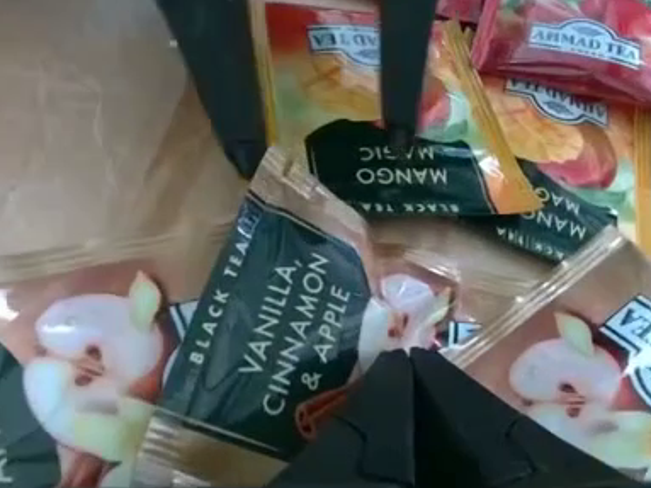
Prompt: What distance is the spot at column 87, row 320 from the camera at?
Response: approximately 9.0 cm

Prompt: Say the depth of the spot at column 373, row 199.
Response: approximately 12.1 cm

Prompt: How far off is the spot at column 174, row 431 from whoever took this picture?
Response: approximately 8.2 cm

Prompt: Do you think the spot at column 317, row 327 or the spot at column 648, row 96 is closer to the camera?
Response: the spot at column 317, row 327

